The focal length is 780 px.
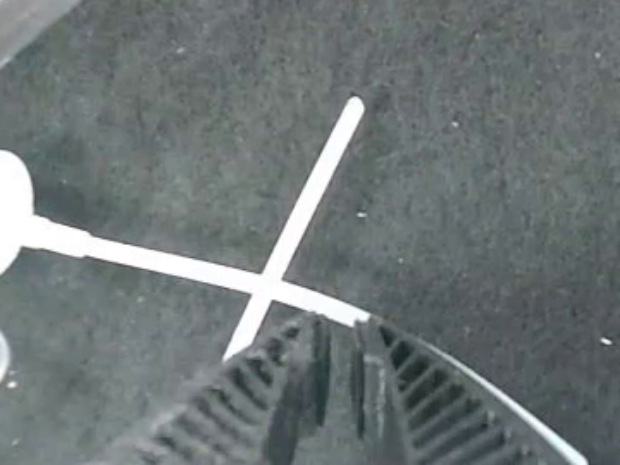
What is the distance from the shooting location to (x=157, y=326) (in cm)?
15.0

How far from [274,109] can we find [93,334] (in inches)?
2.14

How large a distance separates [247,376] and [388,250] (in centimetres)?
4.3

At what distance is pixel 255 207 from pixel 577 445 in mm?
73

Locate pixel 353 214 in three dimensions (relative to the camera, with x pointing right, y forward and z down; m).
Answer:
(0.008, 0.144, -0.003)

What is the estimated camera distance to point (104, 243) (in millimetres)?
154

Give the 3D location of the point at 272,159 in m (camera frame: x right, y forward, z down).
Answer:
(-0.007, 0.149, -0.014)

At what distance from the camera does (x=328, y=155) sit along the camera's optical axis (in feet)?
0.482

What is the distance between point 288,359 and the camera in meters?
0.114

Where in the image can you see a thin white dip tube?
[159, 259]

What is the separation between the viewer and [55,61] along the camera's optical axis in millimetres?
159

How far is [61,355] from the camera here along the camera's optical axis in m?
0.154

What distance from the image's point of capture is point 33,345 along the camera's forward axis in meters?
0.155

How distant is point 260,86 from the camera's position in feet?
0.495
